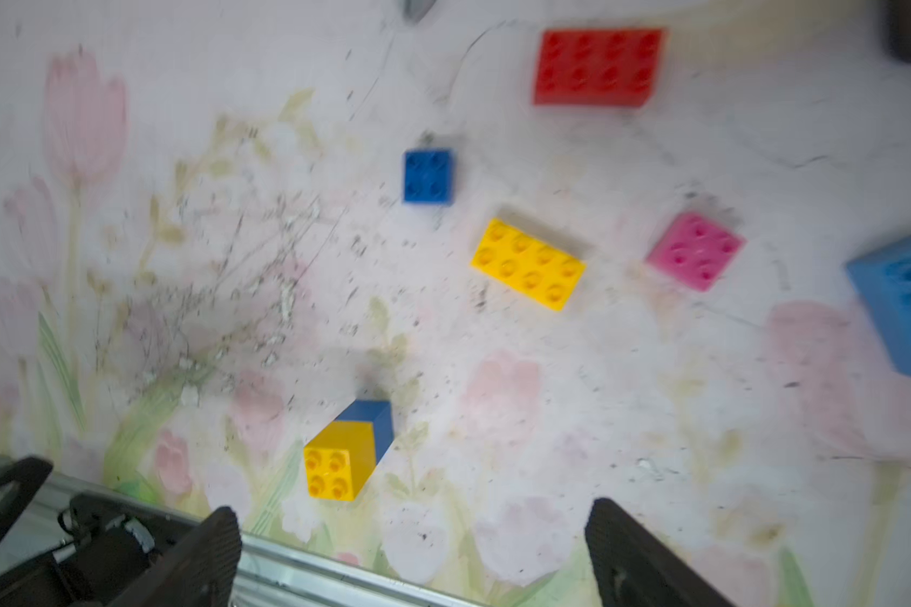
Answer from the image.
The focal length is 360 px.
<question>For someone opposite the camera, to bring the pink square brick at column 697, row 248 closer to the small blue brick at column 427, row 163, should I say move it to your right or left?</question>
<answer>Right.</answer>
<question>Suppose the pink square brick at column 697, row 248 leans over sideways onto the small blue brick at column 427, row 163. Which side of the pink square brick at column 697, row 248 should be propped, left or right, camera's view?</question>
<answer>Left.</answer>
